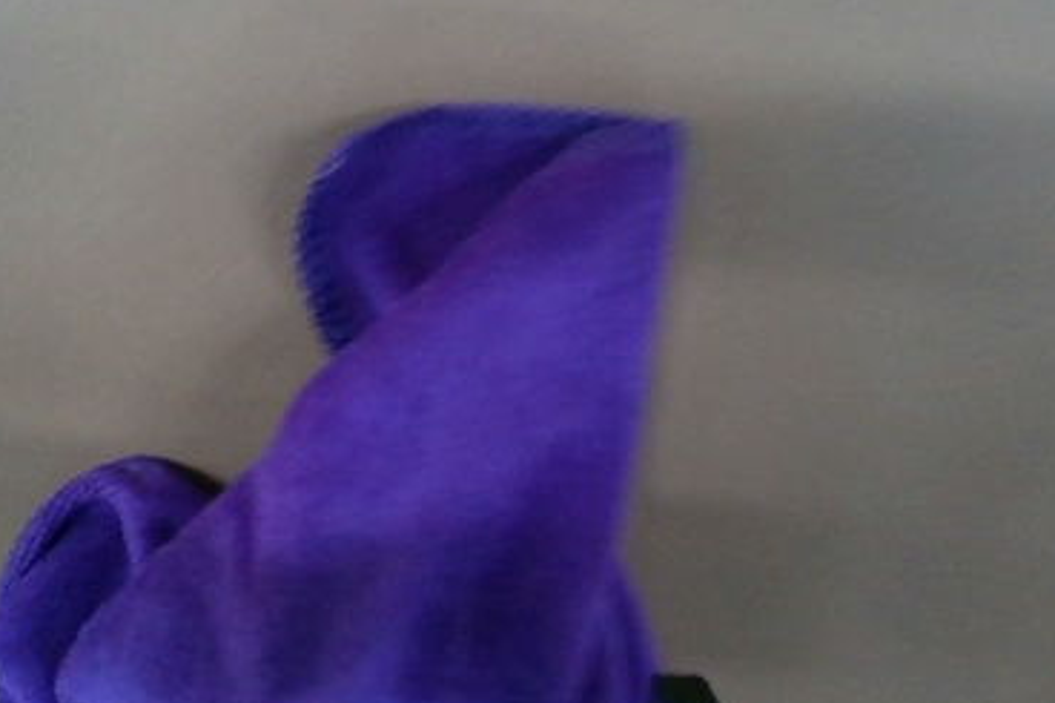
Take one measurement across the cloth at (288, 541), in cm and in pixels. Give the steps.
Physical size ≈ 11.7 cm
Endpoints: (28, 528), (615, 559)
Apparent size = sqrt((615 - 28)^2 + (559 - 528)^2) = 588 px
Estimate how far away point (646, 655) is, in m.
0.23
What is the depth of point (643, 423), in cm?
22.3
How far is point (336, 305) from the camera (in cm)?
20.6
